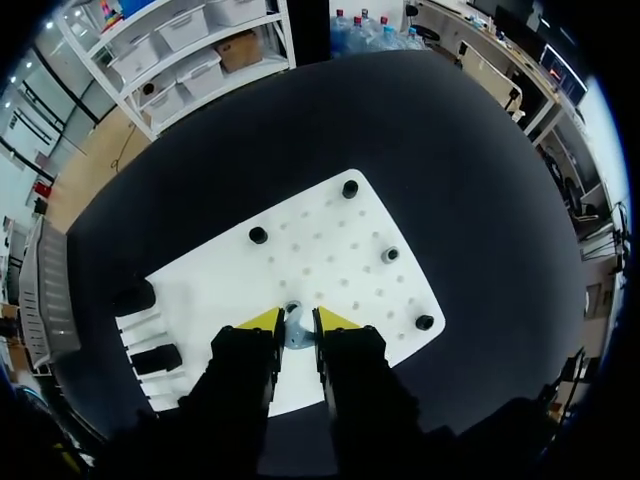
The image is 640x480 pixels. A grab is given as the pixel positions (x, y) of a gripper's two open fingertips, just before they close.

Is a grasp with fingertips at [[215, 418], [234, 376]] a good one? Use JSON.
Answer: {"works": false, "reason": "misses"}

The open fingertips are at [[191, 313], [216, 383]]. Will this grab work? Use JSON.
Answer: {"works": false, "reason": "misses"}

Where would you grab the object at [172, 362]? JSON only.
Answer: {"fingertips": [[166, 343], [193, 361]]}

